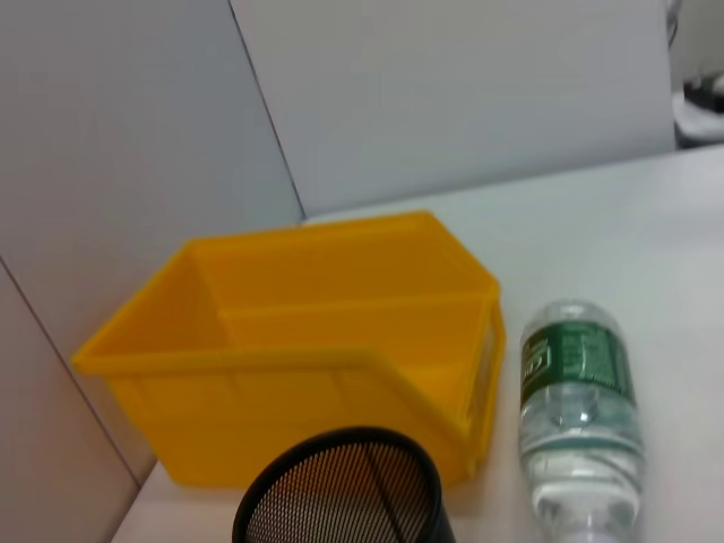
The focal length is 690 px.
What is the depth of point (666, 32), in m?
0.65
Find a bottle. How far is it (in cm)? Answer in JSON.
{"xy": [579, 432], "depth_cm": 32.8}
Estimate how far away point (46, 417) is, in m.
0.40
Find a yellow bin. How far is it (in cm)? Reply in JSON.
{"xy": [250, 302], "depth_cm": 50.3}
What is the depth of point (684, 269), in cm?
50.8
